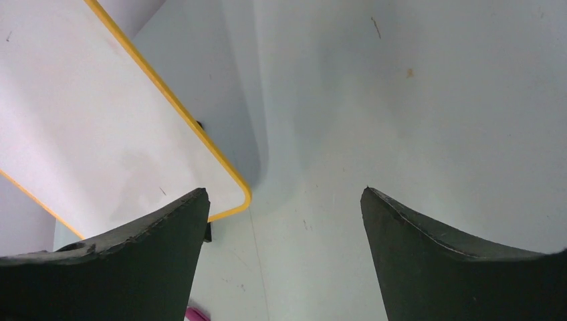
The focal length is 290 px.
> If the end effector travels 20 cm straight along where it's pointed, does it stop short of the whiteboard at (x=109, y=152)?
nope
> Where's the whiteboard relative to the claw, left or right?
left
